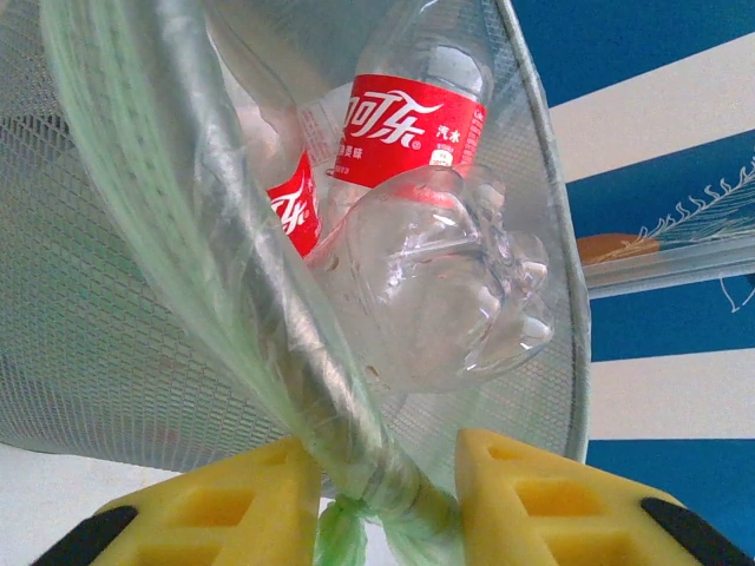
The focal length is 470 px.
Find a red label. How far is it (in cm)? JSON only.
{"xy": [407, 124], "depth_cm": 19.1}
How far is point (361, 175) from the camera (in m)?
0.202
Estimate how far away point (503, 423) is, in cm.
21.8
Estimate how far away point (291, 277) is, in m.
0.066
